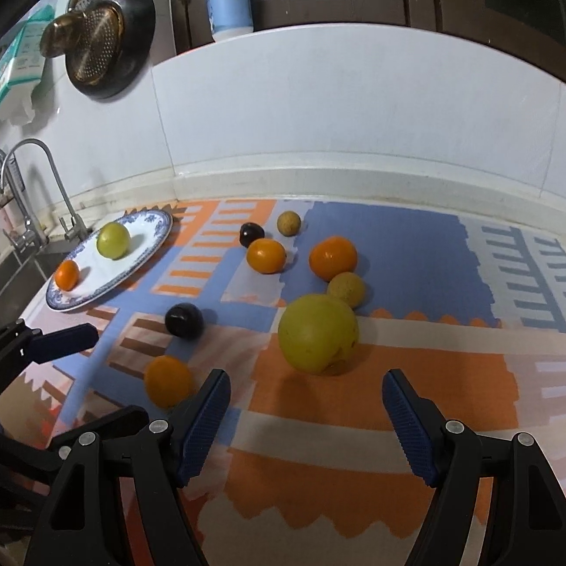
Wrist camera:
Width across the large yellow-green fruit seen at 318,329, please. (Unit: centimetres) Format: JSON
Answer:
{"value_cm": 4.6}
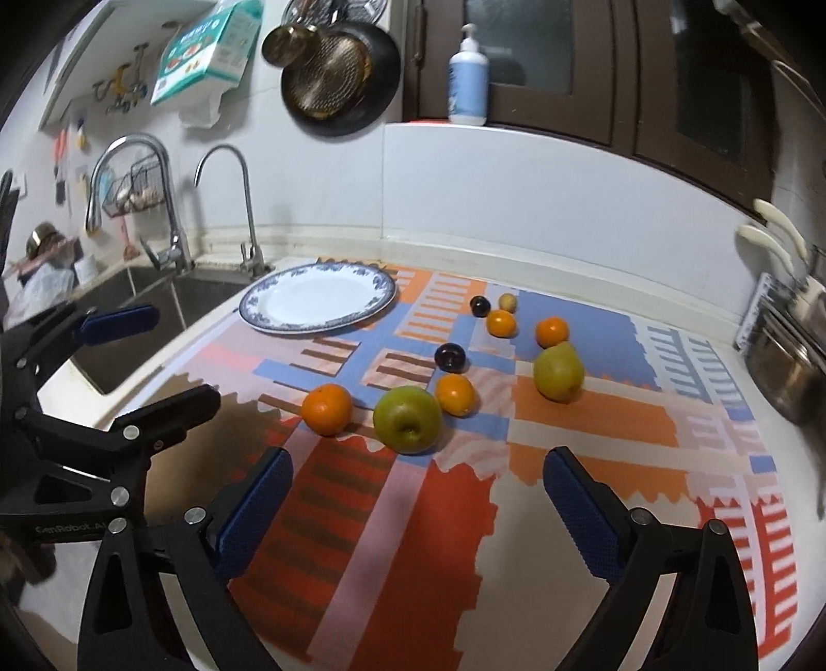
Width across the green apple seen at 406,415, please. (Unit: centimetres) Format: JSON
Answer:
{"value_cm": 4.8}
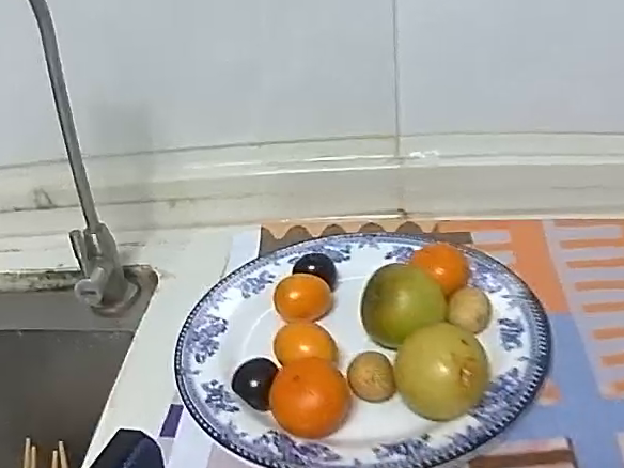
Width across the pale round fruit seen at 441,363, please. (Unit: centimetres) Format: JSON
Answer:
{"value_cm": 4.6}
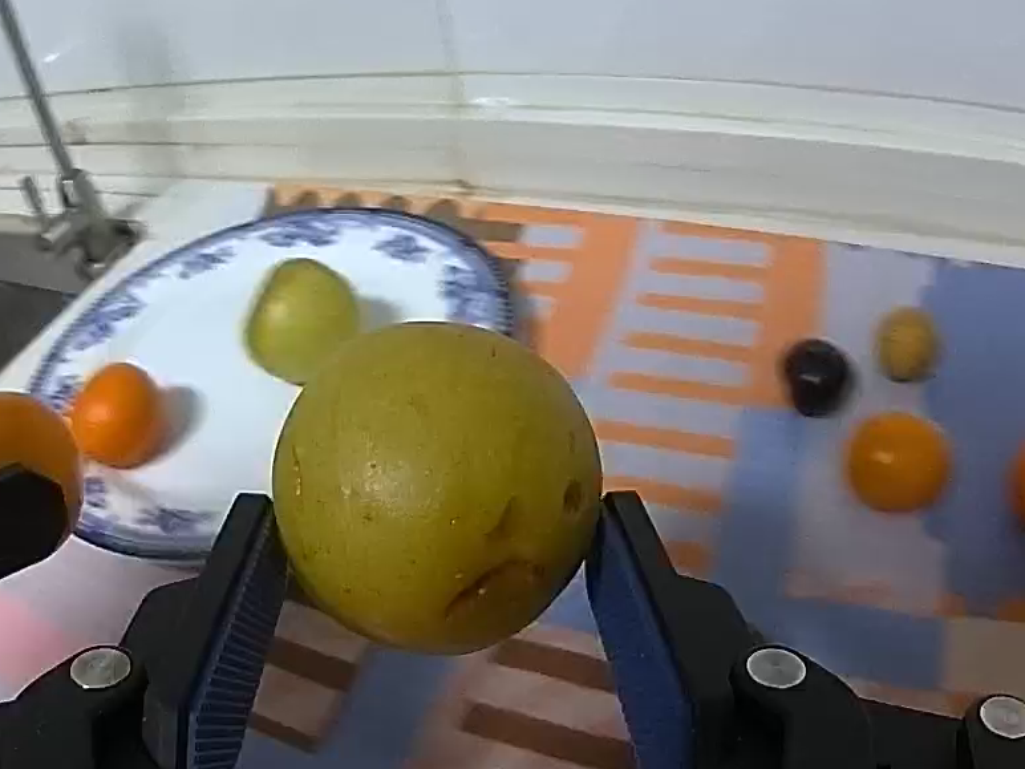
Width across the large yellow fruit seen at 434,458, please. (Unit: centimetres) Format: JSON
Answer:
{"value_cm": 4.6}
